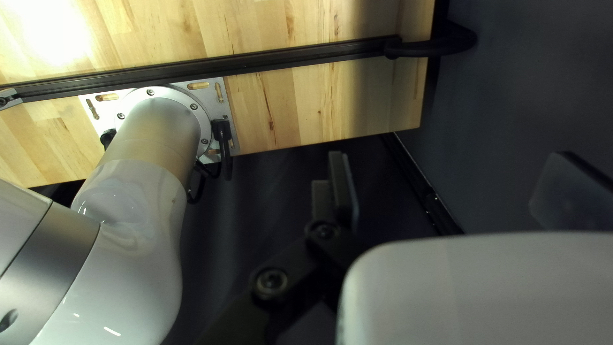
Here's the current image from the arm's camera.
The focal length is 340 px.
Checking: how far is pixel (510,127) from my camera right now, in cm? It's 45.2 centimeters away.
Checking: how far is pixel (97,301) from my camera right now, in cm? It's 22.9 centimeters away.
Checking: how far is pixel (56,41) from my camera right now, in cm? It's 40.2 centimeters away.
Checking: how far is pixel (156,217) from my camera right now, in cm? It's 29.3 centimeters away.
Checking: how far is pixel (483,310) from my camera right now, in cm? It's 6.2 centimeters away.
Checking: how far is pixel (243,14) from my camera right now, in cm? It's 41.1 centimeters away.
